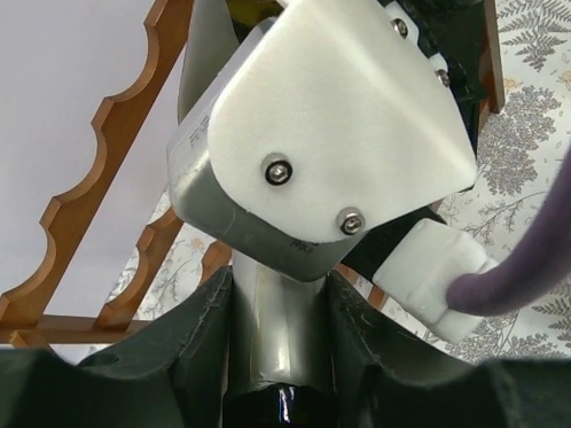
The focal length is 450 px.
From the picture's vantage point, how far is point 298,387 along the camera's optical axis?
0.355 ft

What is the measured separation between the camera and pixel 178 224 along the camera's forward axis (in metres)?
0.486

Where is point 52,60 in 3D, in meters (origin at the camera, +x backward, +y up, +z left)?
(-0.484, 0.166, 0.253)

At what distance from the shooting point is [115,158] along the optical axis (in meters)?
0.394

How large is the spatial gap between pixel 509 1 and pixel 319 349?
53.3 cm

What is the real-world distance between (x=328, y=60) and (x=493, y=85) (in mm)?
404

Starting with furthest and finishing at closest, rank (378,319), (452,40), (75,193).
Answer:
(75,193) → (452,40) → (378,319)

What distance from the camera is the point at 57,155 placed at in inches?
20.96

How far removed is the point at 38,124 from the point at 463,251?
0.530 m

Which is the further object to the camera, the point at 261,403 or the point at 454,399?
the point at 261,403

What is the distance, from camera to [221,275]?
0.136m

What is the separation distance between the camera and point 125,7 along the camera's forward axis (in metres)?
0.523

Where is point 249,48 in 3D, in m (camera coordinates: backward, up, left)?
(-0.082, 0.030, 0.007)

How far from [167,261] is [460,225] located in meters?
0.407

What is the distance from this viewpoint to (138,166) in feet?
2.090

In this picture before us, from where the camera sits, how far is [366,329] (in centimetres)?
9.3

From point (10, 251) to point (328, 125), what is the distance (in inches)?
22.53

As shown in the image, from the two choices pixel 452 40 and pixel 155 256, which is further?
pixel 155 256

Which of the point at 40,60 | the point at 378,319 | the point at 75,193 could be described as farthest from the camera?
the point at 40,60

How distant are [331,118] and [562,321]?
426 mm

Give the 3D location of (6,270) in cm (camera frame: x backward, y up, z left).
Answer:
(-54.0, -6.9, 34.1)

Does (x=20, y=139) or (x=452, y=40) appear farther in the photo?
(x=20, y=139)

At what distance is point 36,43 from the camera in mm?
465
